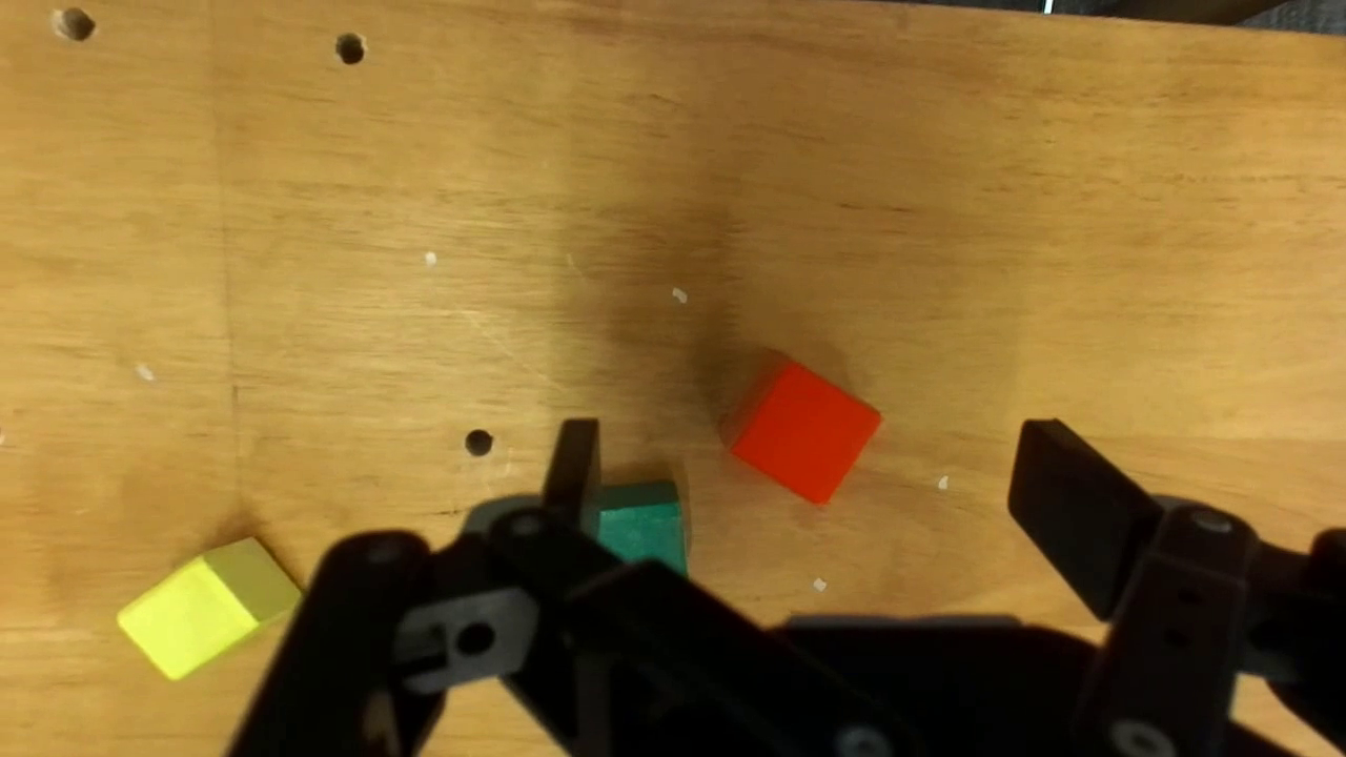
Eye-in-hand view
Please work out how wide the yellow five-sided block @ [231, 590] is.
Around 2.9 cm, I'd say.
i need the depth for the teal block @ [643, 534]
Approximately 24.4 cm.
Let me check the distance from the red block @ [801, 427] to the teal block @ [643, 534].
~6.0 cm
